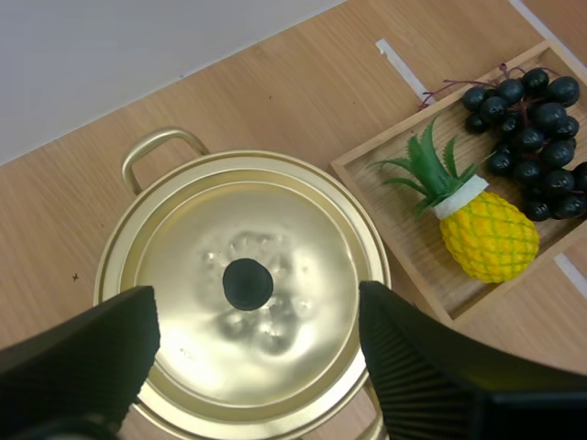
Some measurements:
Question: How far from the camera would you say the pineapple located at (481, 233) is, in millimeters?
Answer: I'd say 244 mm.

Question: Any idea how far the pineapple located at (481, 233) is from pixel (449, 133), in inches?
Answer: Somewhere around 4.7 in.

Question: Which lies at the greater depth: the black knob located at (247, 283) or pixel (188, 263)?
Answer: Looks like pixel (188, 263).

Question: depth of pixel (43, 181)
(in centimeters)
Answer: About 29.2 cm from the camera.

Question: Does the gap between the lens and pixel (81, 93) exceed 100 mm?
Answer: Yes.

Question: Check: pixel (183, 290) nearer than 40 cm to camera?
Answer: Yes.

